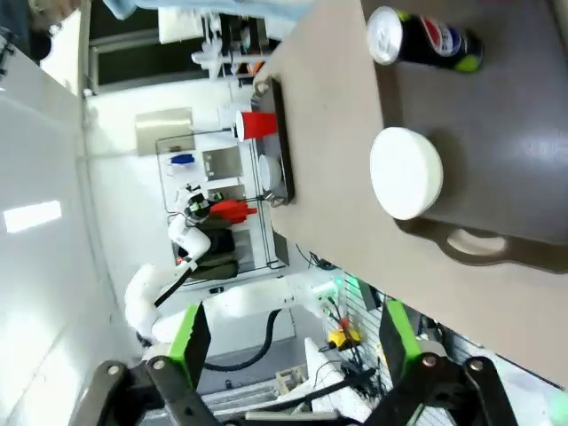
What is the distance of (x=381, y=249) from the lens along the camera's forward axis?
1.778 ft

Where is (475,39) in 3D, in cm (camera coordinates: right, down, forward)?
(19.9, -18.9, 25.7)

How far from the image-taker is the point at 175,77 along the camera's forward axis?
406.6 cm

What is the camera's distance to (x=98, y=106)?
147.46 inches

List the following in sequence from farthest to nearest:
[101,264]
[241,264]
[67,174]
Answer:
[241,264]
[101,264]
[67,174]

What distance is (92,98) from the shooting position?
370.1 centimetres

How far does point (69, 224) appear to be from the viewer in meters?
3.024

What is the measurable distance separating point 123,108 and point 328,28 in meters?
4.205

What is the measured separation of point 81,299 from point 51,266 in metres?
0.709

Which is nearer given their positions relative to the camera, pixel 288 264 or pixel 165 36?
pixel 165 36

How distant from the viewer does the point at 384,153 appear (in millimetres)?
386

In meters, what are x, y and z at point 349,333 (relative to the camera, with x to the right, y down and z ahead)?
(0.209, 0.368, 0.986)

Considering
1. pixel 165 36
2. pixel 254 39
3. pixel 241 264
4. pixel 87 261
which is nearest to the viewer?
pixel 165 36

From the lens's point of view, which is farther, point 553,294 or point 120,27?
point 120,27

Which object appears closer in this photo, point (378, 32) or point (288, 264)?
point (378, 32)

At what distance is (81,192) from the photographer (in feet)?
11.439

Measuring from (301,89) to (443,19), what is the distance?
0.479 meters

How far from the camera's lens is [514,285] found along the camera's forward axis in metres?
0.281

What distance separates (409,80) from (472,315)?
0.318m

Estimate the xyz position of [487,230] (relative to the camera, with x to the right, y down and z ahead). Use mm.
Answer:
(223, 12, 306)

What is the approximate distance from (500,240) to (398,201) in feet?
0.440

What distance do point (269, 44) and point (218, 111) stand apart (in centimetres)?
153.6

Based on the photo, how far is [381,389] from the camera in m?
0.833
